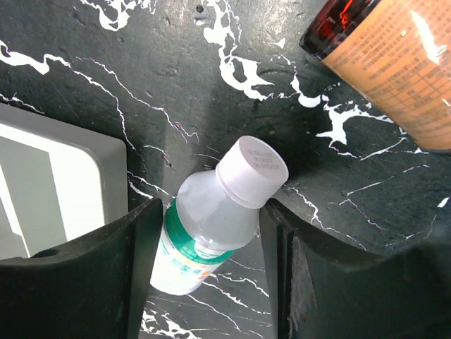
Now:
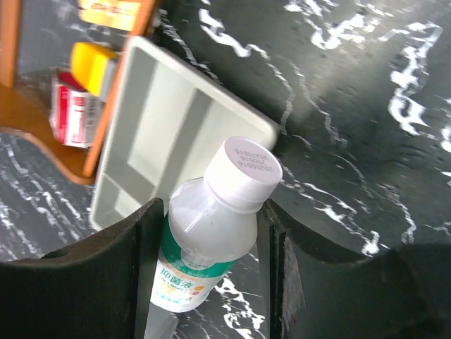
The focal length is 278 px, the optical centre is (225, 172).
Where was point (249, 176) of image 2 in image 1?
moved
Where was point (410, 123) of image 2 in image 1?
[253, 88]
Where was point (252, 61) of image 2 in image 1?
[57, 75]
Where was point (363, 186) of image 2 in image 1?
hidden
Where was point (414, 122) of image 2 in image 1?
[256, 84]
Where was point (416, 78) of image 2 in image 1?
[230, 29]
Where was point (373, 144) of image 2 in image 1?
[226, 127]
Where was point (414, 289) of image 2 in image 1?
on the gripper
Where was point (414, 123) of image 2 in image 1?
[257, 86]
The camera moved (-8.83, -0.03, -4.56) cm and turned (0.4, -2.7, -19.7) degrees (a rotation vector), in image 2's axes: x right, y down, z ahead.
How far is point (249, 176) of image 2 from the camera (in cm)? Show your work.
Same point in image 1: it moved, so can't triangulate
Depth: about 10.8 cm
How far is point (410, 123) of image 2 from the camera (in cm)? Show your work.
Same point in image 1: (253, 88)
Lens distortion: small
Corrected for the turn = (253, 88) rotated by (-0.4, 2.7, 19.7) degrees = (293, 106)
Parallax in x = 293 - 410 = -117 px
Pixels from centre = 293 - 225 = 68 px
Depth = (focal length * move right - pixels from centre * move ahead) / parallax = (278 * (-8.83) - 68 * (-4.56)) / (-117) = (-2454.74 - (-310.08)) / (-117) = -2144.66 / (-117) = 18.3 cm
